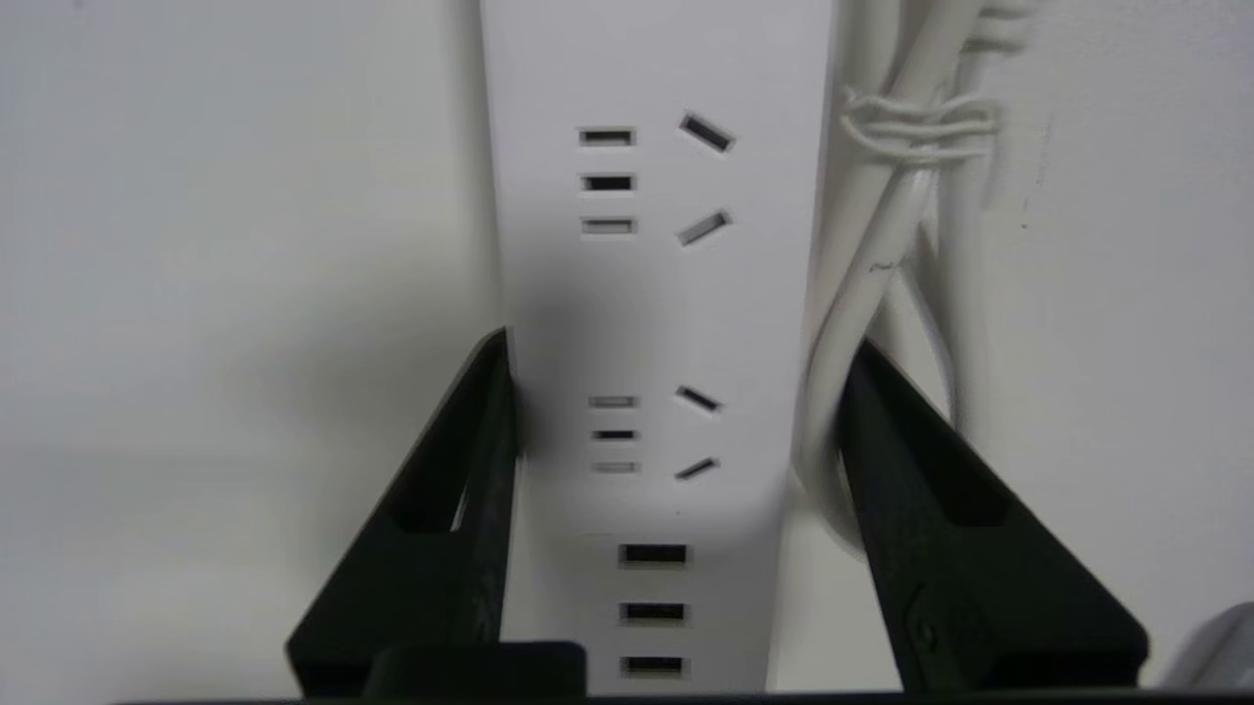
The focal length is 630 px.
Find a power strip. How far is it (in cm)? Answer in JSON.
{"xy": [659, 94], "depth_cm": 9.3}
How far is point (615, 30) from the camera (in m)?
0.091
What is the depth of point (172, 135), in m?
0.134
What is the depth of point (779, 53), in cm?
9.0
